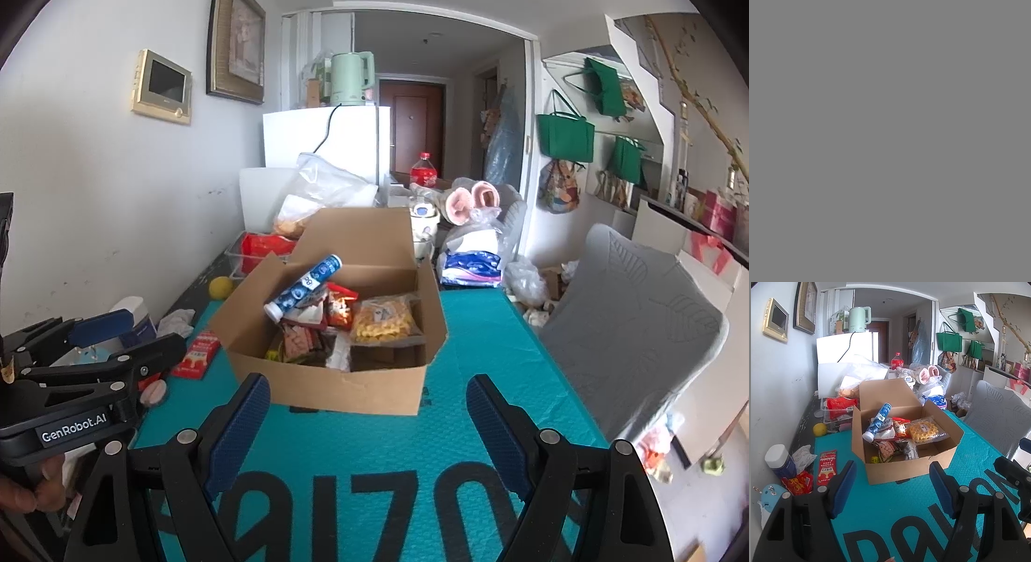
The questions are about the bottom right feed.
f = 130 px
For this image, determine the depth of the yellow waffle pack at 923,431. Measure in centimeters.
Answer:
36.2 centimetres
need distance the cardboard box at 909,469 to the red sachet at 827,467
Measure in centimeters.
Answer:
23.0 centimetres
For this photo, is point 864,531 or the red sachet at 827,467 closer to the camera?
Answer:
Point 864,531
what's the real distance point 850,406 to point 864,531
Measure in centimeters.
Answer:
45.6 centimetres
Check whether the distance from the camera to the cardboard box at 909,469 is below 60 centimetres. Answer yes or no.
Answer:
Yes
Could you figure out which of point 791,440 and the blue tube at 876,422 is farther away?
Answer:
Point 791,440
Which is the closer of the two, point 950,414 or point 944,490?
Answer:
Point 944,490
